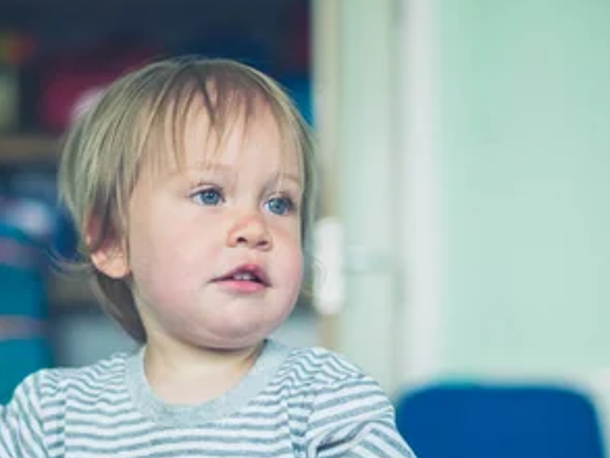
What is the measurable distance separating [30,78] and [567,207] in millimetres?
1867

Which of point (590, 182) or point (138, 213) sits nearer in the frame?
point (138, 213)

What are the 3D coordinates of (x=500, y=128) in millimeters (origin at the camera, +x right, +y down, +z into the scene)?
(479, -247, 3012)

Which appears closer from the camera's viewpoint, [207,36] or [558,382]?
[558,382]

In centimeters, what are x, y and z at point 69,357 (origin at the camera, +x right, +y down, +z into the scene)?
(-77, 42, 390)

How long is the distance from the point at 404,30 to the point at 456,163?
0.35 meters

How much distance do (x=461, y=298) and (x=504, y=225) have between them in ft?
0.68

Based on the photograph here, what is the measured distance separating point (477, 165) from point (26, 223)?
1.44 meters

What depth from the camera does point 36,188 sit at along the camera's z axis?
3.89m

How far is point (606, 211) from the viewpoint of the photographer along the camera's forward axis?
9.82 feet

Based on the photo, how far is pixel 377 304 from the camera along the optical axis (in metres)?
2.54

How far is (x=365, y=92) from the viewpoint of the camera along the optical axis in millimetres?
2473

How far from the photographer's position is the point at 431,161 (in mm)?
2992

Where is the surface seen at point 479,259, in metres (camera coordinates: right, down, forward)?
(0.43, 0.07, 2.98)

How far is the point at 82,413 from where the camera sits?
0.87 m

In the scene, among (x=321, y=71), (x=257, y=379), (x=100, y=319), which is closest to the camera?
(x=257, y=379)

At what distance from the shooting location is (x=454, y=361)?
2.96m

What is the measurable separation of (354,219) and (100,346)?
5.87 ft

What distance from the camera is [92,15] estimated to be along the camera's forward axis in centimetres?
432

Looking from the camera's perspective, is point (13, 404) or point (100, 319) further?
point (100, 319)

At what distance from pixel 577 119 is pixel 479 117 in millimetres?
238

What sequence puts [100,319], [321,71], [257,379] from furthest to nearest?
[100,319]
[321,71]
[257,379]

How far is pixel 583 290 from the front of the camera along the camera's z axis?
9.75ft
